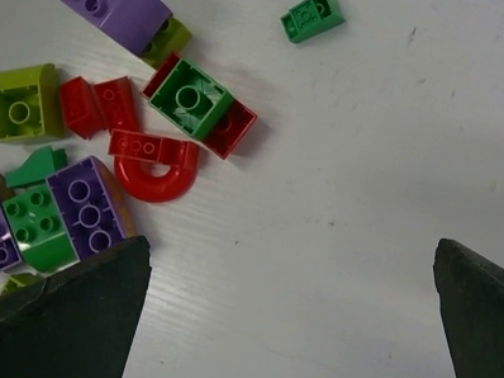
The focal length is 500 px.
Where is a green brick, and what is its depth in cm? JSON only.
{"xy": [190, 95], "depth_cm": 27.3}
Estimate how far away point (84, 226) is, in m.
0.285
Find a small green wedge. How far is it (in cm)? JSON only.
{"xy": [310, 17], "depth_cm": 28.7}
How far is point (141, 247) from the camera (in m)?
0.145
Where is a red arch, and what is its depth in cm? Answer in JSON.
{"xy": [160, 182], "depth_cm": 29.7}
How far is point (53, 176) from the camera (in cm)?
28.8
